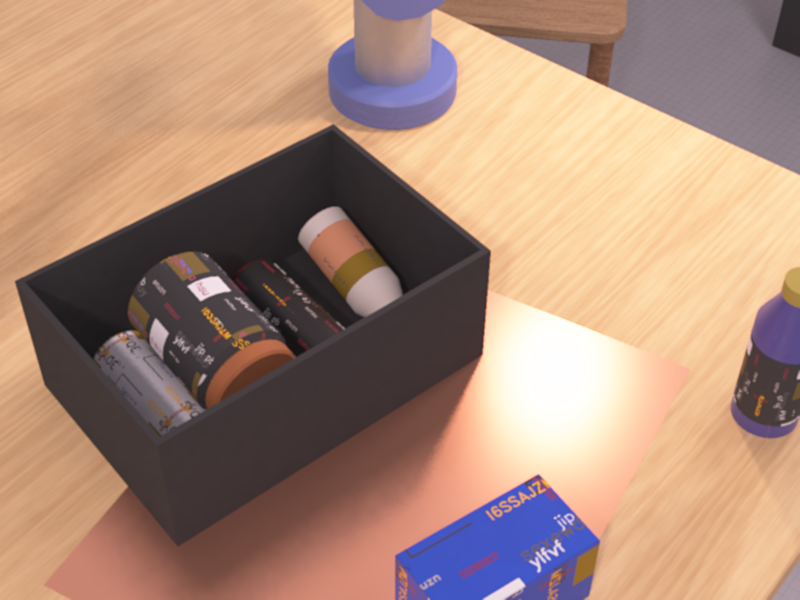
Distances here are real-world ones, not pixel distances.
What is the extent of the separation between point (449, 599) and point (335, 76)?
0.623 m

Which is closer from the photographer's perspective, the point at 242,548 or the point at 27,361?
the point at 242,548

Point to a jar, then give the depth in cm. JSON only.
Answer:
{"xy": [204, 328], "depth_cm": 96.2}

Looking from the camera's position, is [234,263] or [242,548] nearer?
[242,548]

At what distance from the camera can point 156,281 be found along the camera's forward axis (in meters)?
0.990

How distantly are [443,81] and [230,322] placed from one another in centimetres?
44.9

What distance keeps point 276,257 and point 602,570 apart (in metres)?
0.405

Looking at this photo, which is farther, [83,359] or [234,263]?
[234,263]

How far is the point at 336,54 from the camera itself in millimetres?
1340

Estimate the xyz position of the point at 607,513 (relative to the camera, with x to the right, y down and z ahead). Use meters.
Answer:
(0.156, 0.160, 0.994)

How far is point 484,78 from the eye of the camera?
1371 mm

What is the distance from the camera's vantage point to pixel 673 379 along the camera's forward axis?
42.79 inches

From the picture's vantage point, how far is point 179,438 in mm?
897

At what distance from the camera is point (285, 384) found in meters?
0.942

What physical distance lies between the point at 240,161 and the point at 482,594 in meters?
0.565

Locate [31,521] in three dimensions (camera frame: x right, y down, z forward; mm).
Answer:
(-274, 165, 987)

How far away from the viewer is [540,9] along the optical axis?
88.98 inches

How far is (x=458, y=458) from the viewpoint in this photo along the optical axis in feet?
3.377
